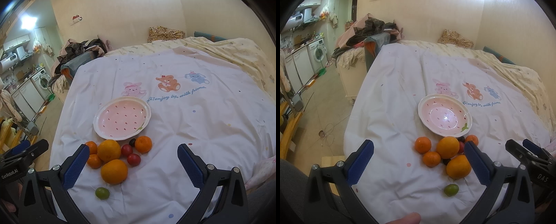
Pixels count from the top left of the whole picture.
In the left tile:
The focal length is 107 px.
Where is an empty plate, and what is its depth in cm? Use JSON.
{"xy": [103, 134], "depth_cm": 31.1}
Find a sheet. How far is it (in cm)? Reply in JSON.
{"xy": [189, 124], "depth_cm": 28.2}
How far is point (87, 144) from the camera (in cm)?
27.9
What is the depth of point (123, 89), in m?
0.494
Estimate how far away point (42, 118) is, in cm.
154.7
